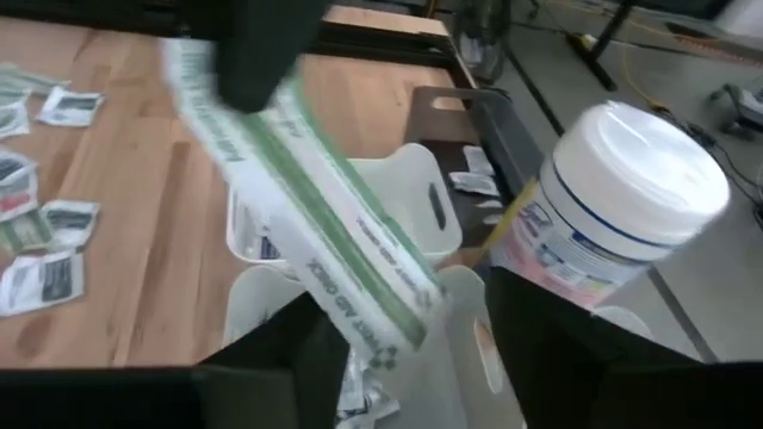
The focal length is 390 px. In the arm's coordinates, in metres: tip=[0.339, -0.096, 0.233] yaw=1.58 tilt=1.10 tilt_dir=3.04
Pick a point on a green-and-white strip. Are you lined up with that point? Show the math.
Green-and-white strip: at (303, 204)
Where the gripper would land if lowered straight down: (426, 279)
Error right in the picture ≈ -0.035 m
Error up in the picture ≈ -0.003 m
Picture right, in the arm's axes = (cos(yaw), sin(yaw)) = (cos(1.58), sin(1.58)) = (-0.009, 1.000)
Picture up, in the arm's axes = (-sin(yaw), cos(yaw)) = (-1.000, -0.009)
Move = error right * picture right + error up * picture up = -0.035 * (-0.009, 1.000) + (-0.003) * (-1.000, -0.009) = (0.003, -0.035) m
Target = tip + move = (0.339, -0.096) + (0.003, -0.035) = (0.342, -0.131) m
Distance to move = sqrt(0.003^2 + (-0.035)^2) = 0.035 m
Lined up (within 0.02 m)? 0.035 >= 0.02, so no
